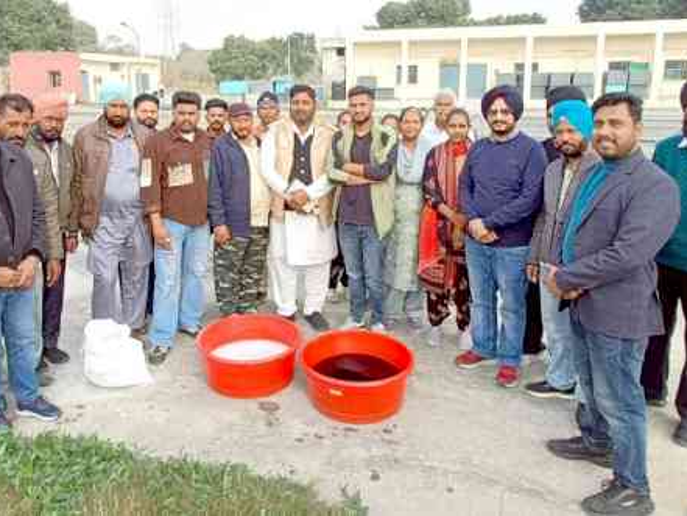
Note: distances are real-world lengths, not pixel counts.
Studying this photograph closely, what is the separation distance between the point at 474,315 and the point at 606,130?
187cm

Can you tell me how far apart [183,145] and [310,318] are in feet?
5.37

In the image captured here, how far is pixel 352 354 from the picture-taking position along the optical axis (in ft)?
13.3

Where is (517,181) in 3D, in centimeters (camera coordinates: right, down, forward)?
(102, -45, 391)

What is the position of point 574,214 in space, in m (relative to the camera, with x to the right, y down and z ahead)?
(1.03, -0.20, 2.99)

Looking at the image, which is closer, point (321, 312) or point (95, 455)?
point (95, 455)

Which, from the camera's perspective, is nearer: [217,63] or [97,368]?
[97,368]

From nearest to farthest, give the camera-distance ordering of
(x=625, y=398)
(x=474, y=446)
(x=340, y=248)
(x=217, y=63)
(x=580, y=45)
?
(x=625, y=398) < (x=474, y=446) < (x=340, y=248) < (x=580, y=45) < (x=217, y=63)

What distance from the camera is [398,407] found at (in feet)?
12.2

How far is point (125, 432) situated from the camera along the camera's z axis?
3.50 metres

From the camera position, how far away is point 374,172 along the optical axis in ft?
14.6

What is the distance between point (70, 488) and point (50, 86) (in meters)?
39.0

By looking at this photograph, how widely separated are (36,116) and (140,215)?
34.9 inches

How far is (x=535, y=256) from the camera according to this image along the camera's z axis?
376 cm

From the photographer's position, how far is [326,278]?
16.6ft

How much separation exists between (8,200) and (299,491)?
200 cm

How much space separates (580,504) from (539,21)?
5478cm

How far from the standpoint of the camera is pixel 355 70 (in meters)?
34.4

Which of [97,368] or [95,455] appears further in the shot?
[97,368]

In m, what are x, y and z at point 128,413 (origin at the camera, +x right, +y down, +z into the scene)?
(-1.23, 0.89, 3.70)

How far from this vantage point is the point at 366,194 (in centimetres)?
458

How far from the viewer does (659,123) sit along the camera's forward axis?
14.4m

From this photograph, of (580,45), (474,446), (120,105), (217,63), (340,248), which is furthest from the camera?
(217,63)
